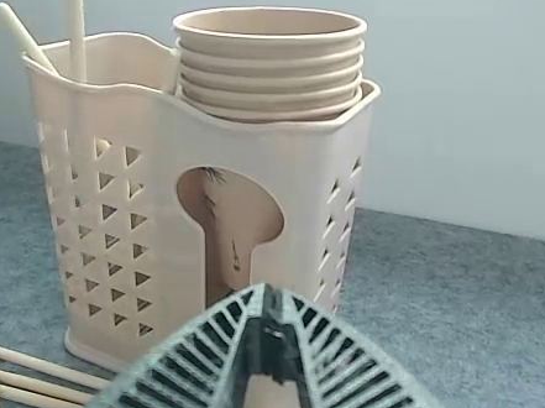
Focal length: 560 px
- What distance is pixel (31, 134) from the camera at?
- Approx. 54.9 centimetres.
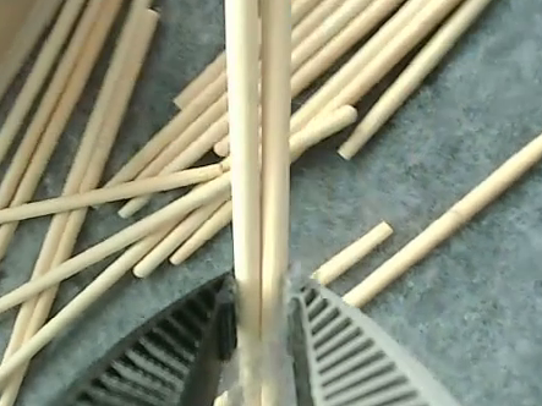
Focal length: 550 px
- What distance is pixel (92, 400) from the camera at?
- Approx. 9.1 centimetres.
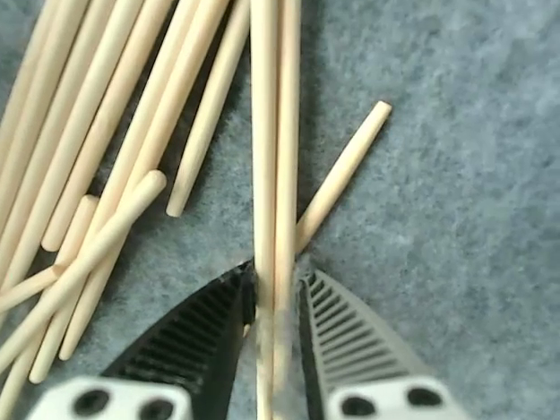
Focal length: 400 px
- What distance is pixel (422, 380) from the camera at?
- Approx. 7.8 centimetres.
